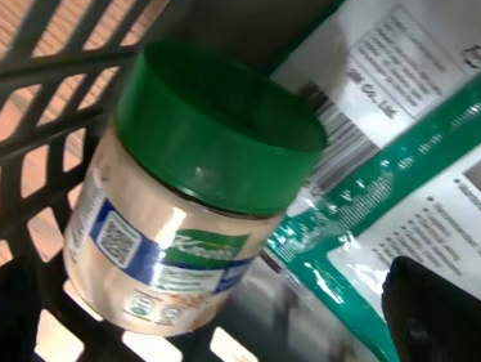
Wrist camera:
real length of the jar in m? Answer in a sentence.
Taking its longest dimension, the jar measures about 0.095 m.
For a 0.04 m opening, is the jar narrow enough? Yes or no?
no
